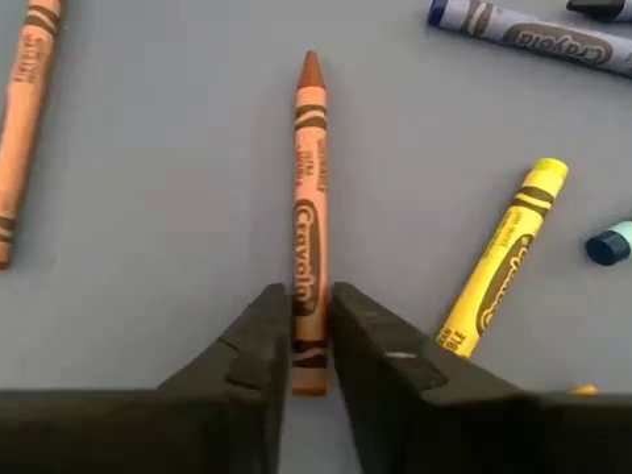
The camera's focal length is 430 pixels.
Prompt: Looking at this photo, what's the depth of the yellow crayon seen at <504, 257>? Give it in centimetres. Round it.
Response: 11 cm

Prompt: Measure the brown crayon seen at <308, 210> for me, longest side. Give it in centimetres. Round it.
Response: 9 cm

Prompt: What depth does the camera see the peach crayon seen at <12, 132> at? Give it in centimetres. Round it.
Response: 11 cm

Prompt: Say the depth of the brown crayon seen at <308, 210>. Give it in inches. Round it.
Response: 4 in

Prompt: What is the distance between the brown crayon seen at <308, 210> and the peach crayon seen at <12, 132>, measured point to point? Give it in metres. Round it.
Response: 0.08 m

